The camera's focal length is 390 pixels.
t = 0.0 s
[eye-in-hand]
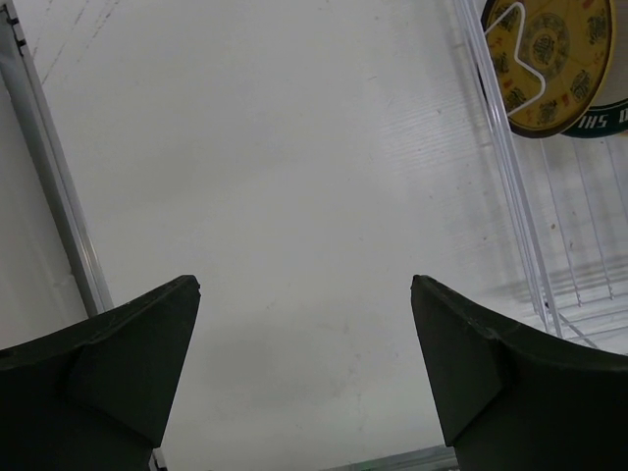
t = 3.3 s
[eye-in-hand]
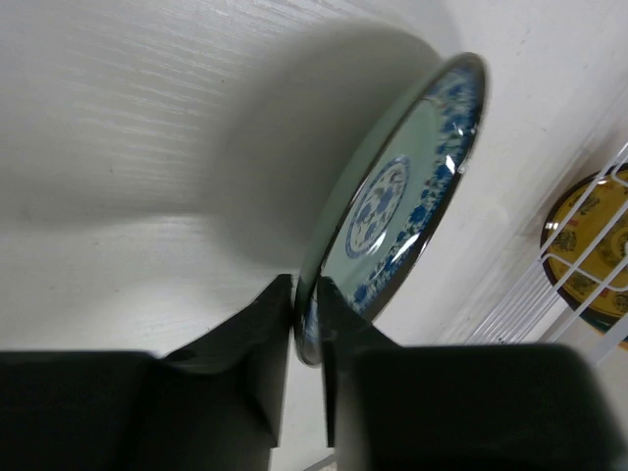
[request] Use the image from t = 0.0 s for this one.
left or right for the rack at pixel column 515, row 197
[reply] Easy: right.
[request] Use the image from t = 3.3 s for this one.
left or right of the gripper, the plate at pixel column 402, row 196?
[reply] Right, that's it.
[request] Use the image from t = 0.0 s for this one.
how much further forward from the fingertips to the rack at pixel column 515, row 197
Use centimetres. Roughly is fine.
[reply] Approx. 21 centimetres.
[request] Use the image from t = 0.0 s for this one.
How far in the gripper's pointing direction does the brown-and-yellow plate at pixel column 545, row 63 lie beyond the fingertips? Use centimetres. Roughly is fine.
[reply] The brown-and-yellow plate at pixel column 545, row 63: 25 centimetres.
